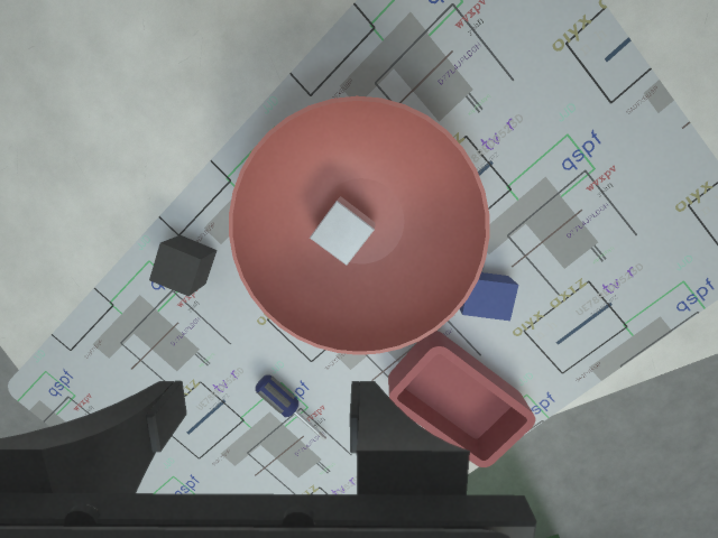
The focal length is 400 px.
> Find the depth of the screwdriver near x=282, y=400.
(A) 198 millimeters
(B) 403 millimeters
B
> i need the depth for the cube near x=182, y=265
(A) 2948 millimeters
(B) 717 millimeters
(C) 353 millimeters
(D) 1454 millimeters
C
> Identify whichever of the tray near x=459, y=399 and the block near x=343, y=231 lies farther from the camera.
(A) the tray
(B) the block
A
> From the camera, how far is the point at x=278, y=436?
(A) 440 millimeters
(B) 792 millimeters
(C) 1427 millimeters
A
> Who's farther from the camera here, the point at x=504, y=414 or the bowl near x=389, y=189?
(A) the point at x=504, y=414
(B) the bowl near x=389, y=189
A
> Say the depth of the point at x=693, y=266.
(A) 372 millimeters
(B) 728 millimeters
A
